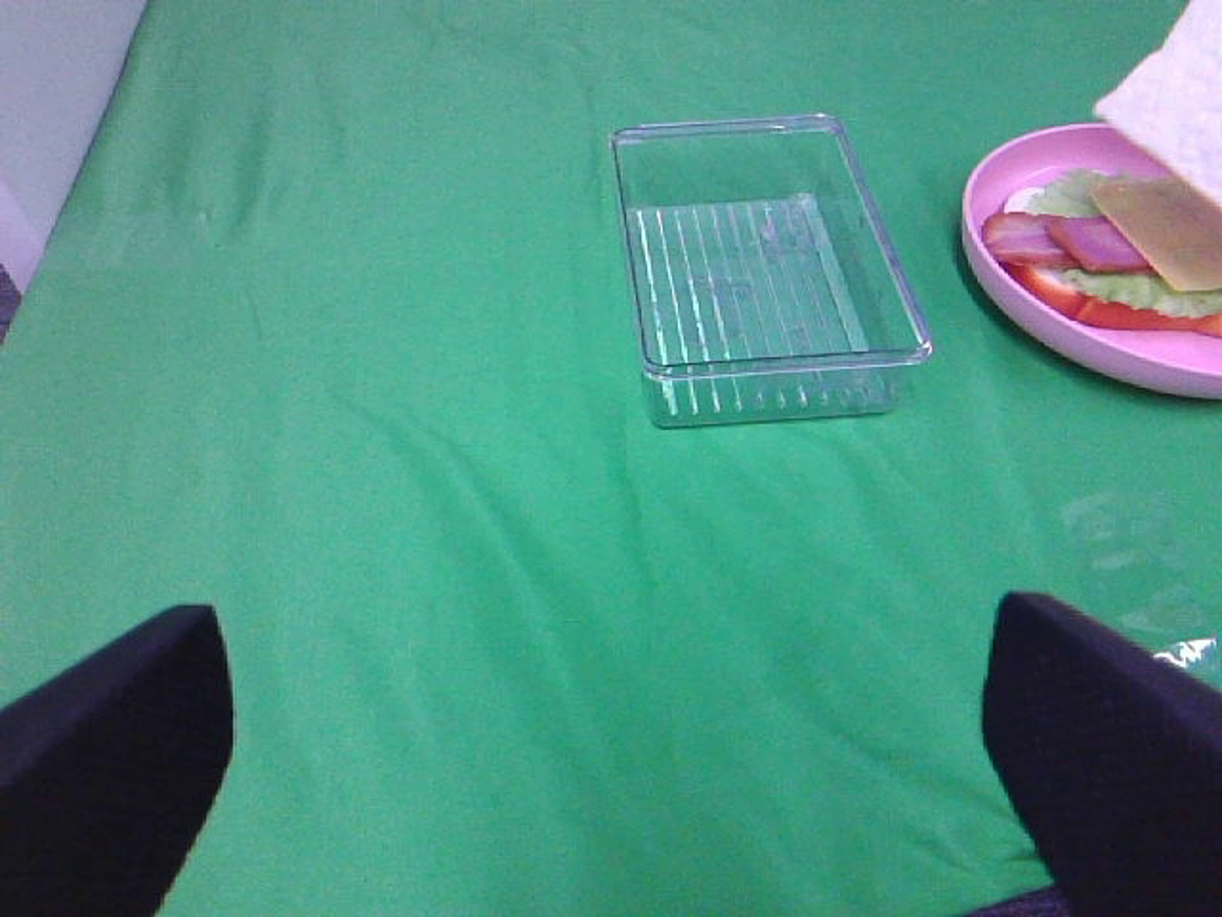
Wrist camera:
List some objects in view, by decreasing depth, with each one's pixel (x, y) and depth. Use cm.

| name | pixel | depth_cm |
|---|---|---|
| lettuce leaf | [1070, 193] | 53.6 |
| clear plastic tray | [766, 277] | 53.0 |
| ham slice | [1011, 237] | 50.8 |
| ham slice | [1093, 241] | 49.9 |
| pink plate | [1184, 363] | 48.1 |
| bread slice | [1169, 106] | 45.3 |

